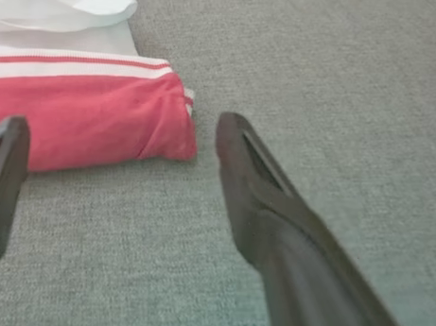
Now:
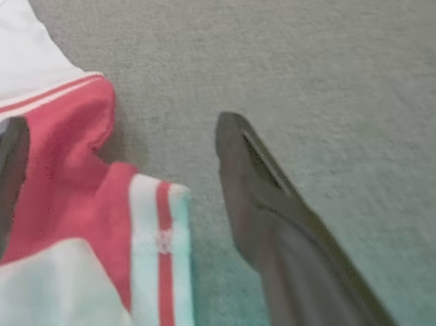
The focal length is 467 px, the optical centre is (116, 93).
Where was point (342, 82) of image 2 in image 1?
[262, 0]
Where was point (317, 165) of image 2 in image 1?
[241, 35]
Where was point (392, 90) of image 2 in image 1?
[291, 3]
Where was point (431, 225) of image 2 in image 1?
[298, 56]
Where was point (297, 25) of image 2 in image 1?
out of view
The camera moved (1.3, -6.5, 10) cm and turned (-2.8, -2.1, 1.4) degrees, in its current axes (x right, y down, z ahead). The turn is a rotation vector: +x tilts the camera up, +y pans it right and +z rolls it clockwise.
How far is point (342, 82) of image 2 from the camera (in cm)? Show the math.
Same point in image 1: (262, 0)
Lens distortion: small
Without the rotation = (262, 0) rotated by (2.8, 2.1, -1.4) degrees = (280, -29)
Disparity in y = -29 − 82 = -111 px
Pixels from centre = -29 − 93 = -122 px
Depth = (focal length × move down − pixels from centre × move ahead) ÷ disparity = (467 × (-6.5) − (-122) × 10) ÷ (-111) = (-3035.5 − (-1220)) ÷ (-111) = -1815.5 ÷ (-111) = 16.4 cm
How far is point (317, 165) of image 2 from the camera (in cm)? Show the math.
Same point in image 1: (241, 35)
Lens distortion: small
Without the rotation = (241, 35) rotated by (2.8, 2.1, -1.4) degrees = (259, 8)
Disparity in y = 8 − 165 = -157 px
Pixels from centre = 8 − 93 = -85 px
Depth = (focal length × move down − pixels from centre × move ahead) ÷ disparity = (467 × (-6.5) − (-85) × 10) ÷ (-157) = (-3035.5 − (-850)) ÷ (-157) = -2185.5 ÷ (-157) = 13.9 cm
